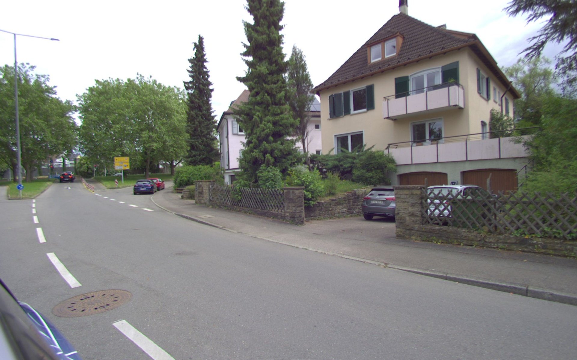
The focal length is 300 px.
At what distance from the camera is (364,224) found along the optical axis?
1051 centimetres

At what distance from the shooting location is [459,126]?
1572 cm

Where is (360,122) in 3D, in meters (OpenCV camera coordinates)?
(5.05, -3.61, 19.76)

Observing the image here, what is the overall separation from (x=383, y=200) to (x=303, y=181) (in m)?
3.19

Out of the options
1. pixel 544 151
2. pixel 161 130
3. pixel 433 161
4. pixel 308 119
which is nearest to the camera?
pixel 544 151

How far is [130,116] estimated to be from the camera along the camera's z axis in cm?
5141

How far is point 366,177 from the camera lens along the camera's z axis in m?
15.8

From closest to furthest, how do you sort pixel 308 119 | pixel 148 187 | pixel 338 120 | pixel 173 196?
pixel 308 119, pixel 338 120, pixel 173 196, pixel 148 187

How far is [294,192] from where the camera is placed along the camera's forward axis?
1010 centimetres

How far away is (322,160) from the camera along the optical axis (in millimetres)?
19171

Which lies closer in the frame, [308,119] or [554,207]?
[554,207]

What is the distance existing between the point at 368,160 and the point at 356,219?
4574 mm

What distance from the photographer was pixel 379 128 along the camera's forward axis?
1883 centimetres

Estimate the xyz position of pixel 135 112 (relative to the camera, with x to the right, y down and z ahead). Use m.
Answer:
(-26.12, -11.30, 52.74)

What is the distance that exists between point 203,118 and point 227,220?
2520cm

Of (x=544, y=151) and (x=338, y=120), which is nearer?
(x=544, y=151)

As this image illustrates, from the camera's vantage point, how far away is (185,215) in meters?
12.8

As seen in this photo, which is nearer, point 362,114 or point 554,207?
point 554,207

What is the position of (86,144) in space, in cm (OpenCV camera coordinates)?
(-3584, -609, 5437)

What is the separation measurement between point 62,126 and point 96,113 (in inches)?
259

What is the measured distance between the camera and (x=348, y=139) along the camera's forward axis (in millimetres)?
20573

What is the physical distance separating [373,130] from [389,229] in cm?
1138

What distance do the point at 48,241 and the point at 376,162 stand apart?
1390 cm
